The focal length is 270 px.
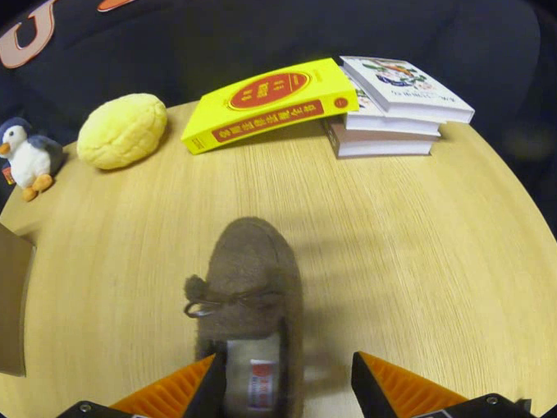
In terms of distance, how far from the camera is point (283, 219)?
305 millimetres

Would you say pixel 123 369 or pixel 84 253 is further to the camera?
pixel 84 253

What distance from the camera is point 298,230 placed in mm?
293

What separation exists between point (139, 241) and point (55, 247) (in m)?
0.194

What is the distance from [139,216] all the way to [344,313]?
300 mm

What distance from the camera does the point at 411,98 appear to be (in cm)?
30.5

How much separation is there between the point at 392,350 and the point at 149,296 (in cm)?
26.3

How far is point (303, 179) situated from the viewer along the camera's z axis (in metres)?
0.342

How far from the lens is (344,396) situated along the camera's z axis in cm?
17.7

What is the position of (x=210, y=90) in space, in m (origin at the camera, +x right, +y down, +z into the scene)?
(-0.159, -0.328, 0.571)

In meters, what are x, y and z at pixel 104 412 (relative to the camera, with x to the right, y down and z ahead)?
(-0.068, 0.082, 0.055)

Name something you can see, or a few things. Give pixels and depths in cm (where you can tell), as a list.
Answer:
- brown shoe (248,289): 17.6 cm
- counter (410,273): 24.3 cm
- lumpy yellow bun-shaped plush (121,130): 35.7 cm
- small penguin toy (25,156)
- yellow book (269,103): 35.6 cm

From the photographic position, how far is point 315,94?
0.327 m

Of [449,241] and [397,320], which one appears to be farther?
[449,241]

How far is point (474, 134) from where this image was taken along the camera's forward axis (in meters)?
0.400

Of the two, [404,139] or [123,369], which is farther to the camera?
[404,139]

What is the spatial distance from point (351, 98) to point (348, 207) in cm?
16.4

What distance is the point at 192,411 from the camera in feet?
0.242
